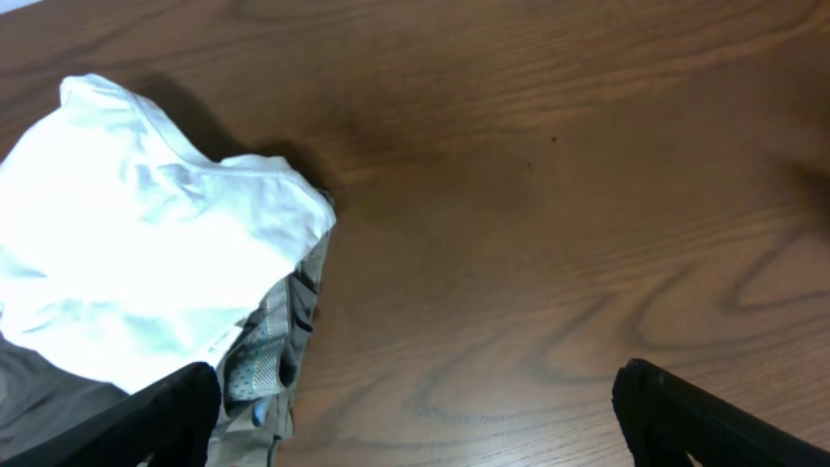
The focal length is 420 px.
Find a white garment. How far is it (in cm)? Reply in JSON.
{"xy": [153, 235], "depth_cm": 31.1}
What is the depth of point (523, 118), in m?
0.43
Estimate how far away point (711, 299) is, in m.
0.39
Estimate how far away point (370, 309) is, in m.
0.41
